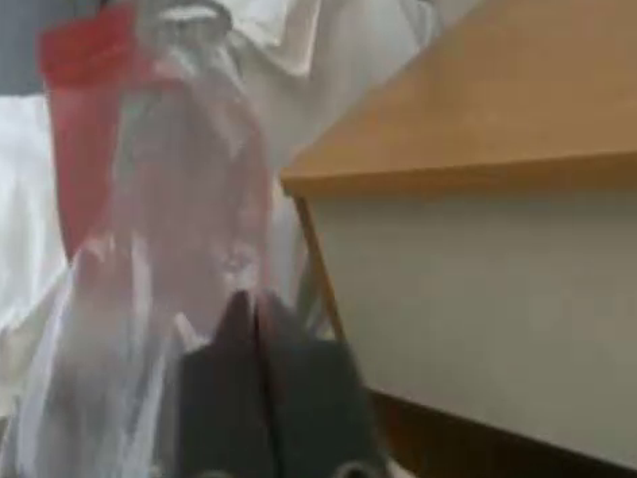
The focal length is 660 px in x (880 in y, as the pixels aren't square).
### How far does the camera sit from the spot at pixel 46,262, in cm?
39.0 centimeters from the camera.

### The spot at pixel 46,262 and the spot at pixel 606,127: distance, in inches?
Roughly 12.5 inches in a straight line.

